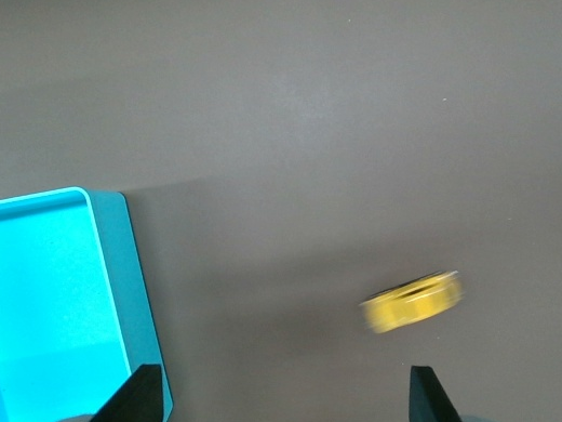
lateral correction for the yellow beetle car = Right.
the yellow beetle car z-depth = 51.7cm.
